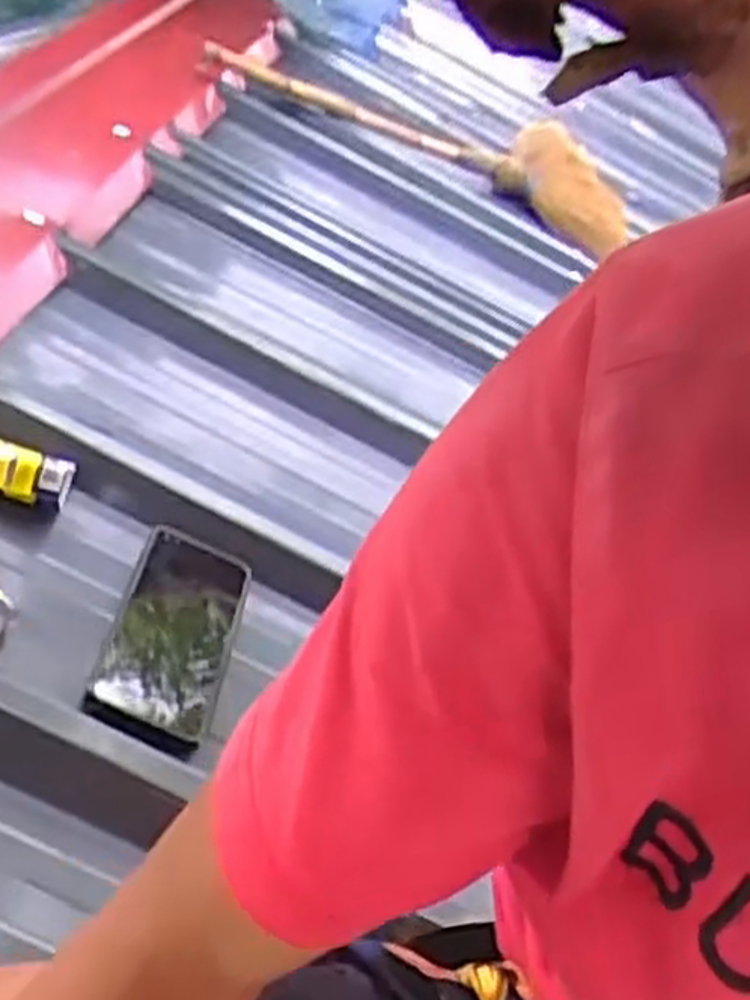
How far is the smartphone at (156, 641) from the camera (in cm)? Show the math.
Edge pixels: (214, 549), (134, 736)
Physical size parallel to the image plane ≈ 13.9 cm
Apparent size = √((214 - 134)² + (736 - 549)²) = 203 px
Focal length ≈ 1100 px
Distance from the camera = focal length × physical size / apparent size = 1100 × 13.9 / 203 = 75.3 cm
